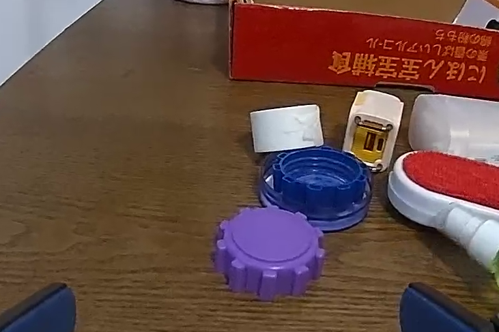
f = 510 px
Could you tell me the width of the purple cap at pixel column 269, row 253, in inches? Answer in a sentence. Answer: The width across the purple cap at pixel column 269, row 253 works out to 2 inches.
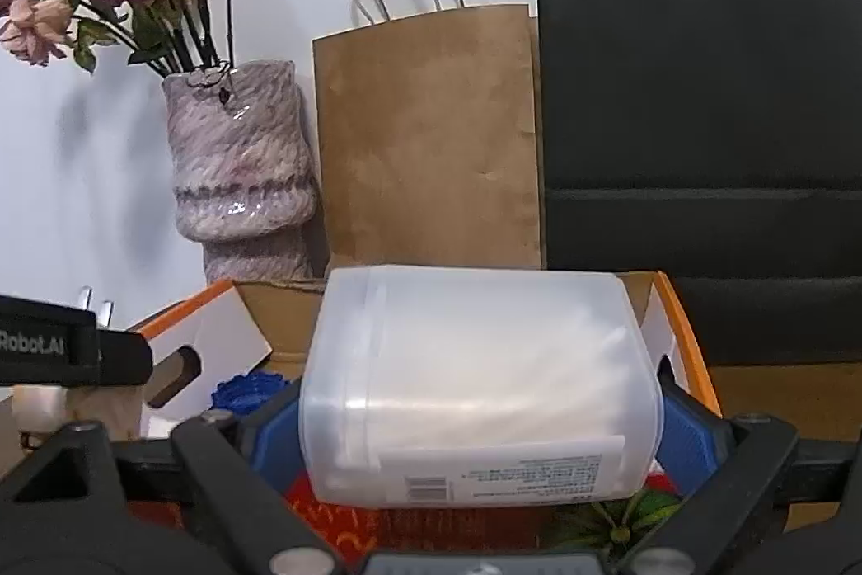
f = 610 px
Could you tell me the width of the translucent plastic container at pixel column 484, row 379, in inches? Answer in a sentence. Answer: The width across the translucent plastic container at pixel column 484, row 379 works out to 3 inches.
